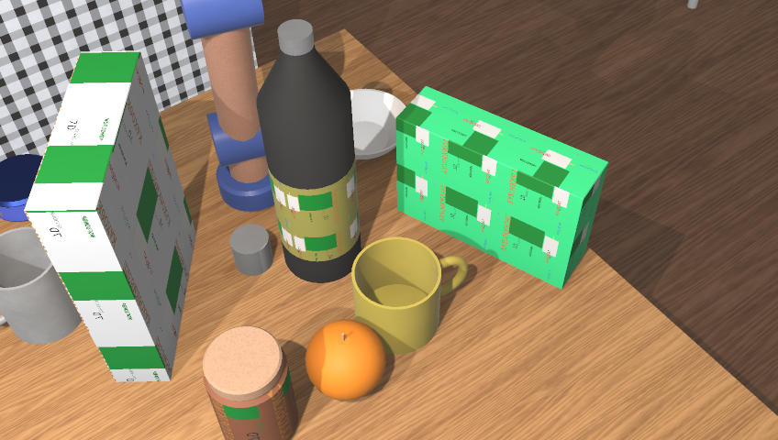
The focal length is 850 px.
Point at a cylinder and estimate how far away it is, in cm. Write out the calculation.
Location: (251, 249)
Edges: (246, 224), (256, 275)
Apparent size = √((256 - 246)² + (275 - 224)²) = 52 px
Actual size ≈ 5.8 cm
Distance = focal length · actual size / apparent size = 850 · 5.8 / 52 = 94.8 cm
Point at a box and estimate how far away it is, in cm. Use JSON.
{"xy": [116, 215], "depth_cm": 70.5}
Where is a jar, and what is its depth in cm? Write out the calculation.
Location: (250, 385)
Edges: (208, 394), (290, 377)
Apparent size = √((290 - 208)² + (394 - 377)²) = 84 px
Actual size ≈ 7.2 cm
Distance = focal length · actual size / apparent size = 850 · 7.2 / 84 = 72.9 cm
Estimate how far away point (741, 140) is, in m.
2.258
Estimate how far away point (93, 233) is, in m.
0.677
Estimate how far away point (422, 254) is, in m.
0.872
